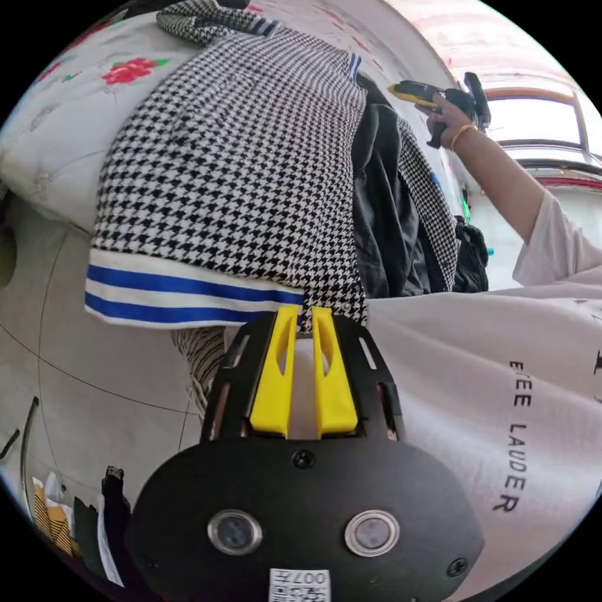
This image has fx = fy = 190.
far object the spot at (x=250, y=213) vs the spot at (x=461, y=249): The spot at (x=461, y=249)
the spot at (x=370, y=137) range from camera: 12 in
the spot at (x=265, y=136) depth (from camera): 8 in
